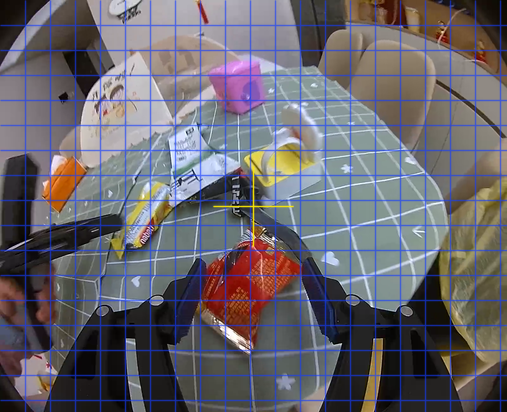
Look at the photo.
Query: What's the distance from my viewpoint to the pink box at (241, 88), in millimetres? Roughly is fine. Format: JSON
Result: {"value_mm": 287}
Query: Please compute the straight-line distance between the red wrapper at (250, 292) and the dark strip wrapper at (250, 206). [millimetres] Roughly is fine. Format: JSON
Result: {"value_mm": 86}
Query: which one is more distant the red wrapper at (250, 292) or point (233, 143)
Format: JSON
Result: {"value": "point (233, 143)"}
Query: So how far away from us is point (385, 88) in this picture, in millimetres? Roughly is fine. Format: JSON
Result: {"value_mm": 536}
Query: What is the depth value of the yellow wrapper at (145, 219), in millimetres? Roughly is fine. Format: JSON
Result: {"value_mm": 199}
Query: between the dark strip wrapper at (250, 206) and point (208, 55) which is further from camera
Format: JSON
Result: {"value": "point (208, 55)"}
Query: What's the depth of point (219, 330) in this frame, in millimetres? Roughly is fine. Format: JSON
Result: {"value_mm": 124}
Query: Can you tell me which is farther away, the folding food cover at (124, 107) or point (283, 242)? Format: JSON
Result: {"value": "folding food cover at (124, 107)"}
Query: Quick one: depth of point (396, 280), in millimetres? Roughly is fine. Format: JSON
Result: {"value_mm": 125}
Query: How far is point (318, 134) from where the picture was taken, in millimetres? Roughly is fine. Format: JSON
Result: {"value_mm": 153}
